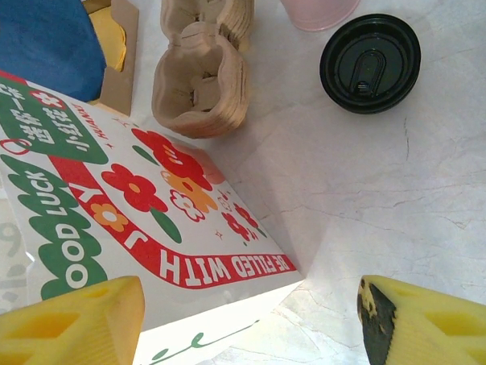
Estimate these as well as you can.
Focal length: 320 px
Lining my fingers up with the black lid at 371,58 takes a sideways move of 12.2 cm right.
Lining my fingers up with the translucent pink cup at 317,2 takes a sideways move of 7.4 cm right.
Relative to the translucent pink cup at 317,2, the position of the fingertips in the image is lower.
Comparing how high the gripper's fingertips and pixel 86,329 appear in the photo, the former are higher.
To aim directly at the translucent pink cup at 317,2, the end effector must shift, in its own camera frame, up.
